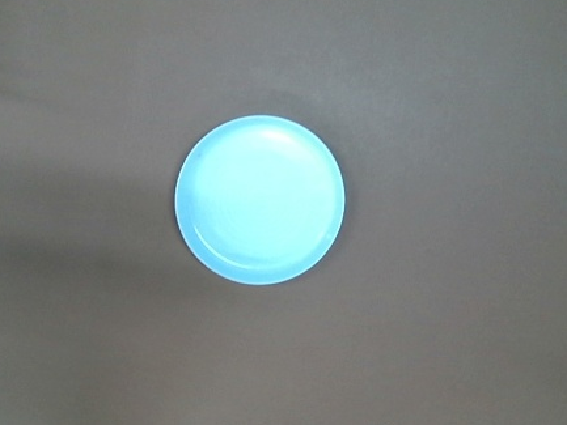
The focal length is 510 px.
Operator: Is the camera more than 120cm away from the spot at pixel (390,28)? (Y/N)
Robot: N.
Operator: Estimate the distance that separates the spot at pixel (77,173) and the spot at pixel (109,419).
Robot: My estimate is 30.2cm.
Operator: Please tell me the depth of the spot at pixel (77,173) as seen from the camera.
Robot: Depth: 54.7cm.
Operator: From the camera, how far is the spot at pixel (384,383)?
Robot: I'd say 61.2cm.
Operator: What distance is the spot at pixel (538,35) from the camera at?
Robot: It's roughly 56.3cm from the lens.
